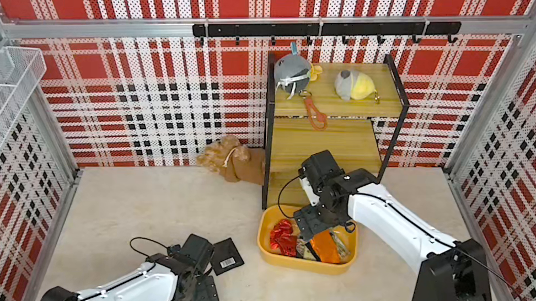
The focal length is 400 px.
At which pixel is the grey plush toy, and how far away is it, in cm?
(291, 71), 87.0 cm
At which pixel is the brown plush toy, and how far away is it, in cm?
(227, 156), 115.3 cm
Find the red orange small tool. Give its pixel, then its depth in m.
(318, 120), 0.862 m
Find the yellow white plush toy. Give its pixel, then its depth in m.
(350, 85), 0.866 m
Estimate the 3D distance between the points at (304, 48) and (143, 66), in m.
0.403
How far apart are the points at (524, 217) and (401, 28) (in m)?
0.540
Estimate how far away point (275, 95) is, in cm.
87.7
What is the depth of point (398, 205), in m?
0.636
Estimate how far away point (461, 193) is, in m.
1.238
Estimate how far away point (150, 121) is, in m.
1.170
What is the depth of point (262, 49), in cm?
98.9
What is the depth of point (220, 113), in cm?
114.9
